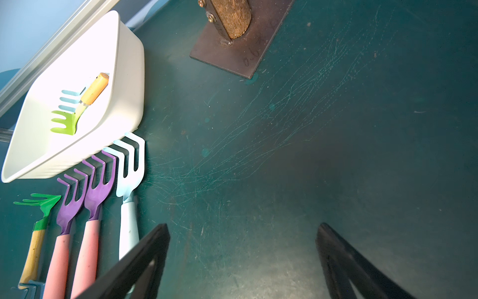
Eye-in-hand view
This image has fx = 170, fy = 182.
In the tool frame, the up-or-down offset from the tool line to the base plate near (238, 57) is 82 millimeters up.
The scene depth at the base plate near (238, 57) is 260 millimeters.
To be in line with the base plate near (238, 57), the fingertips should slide 3 millimeters left.
